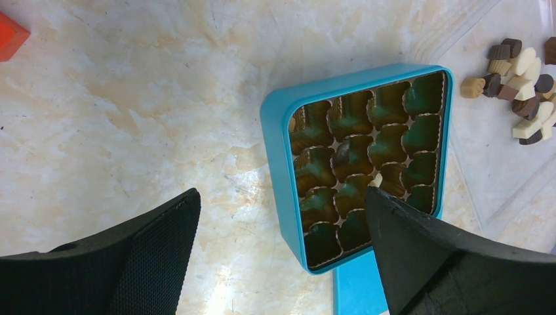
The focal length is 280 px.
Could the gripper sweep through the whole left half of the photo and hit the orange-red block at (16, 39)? Yes
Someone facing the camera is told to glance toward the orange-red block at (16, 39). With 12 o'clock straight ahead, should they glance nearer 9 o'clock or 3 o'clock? 3 o'clock
